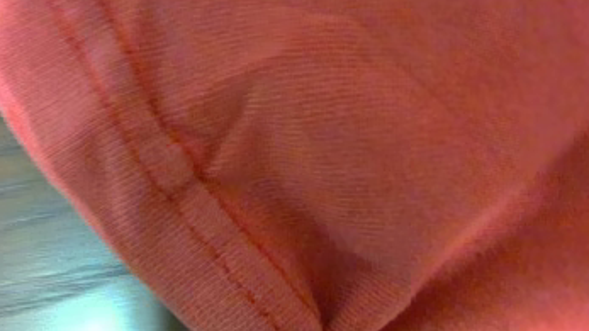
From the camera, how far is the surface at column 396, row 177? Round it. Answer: About 9 cm
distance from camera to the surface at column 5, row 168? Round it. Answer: About 9 cm
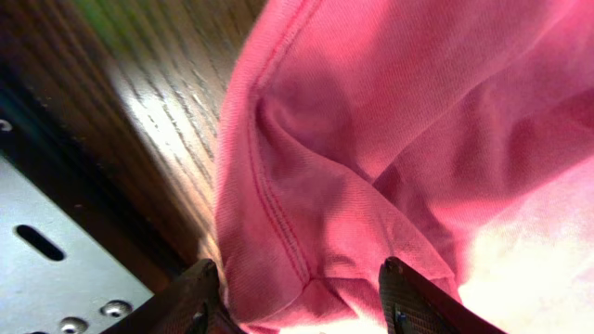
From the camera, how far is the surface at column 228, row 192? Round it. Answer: About 9 cm
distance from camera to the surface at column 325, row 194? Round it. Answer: About 11 cm
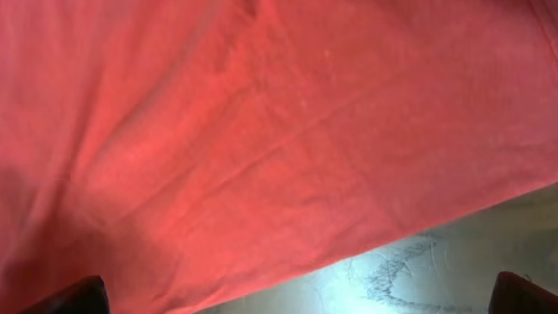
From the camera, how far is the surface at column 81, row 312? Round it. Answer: About 9 cm
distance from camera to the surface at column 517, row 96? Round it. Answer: About 22 cm
